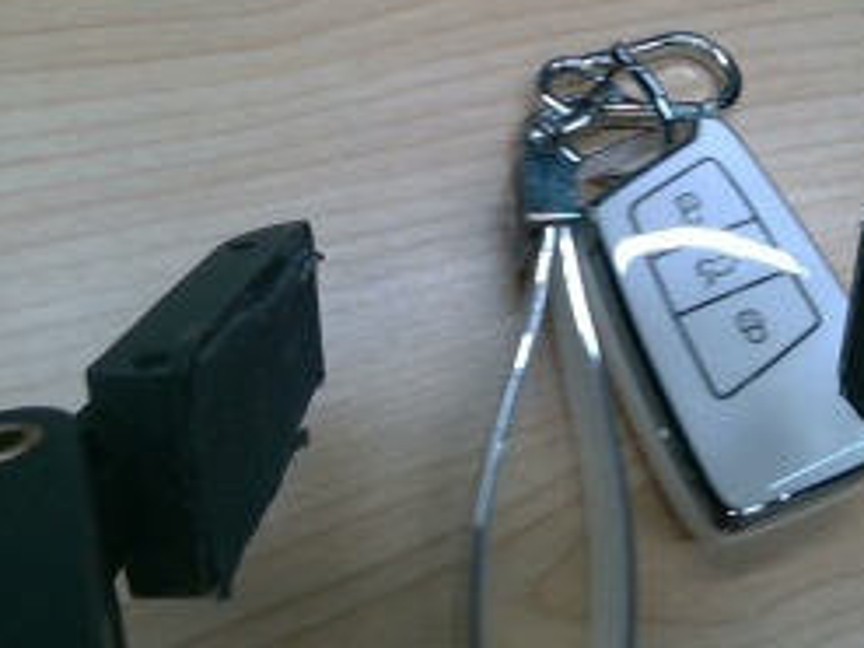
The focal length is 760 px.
What would you say the width of the car key fob is?
38 mm.
how long is the car key fob
59 mm.
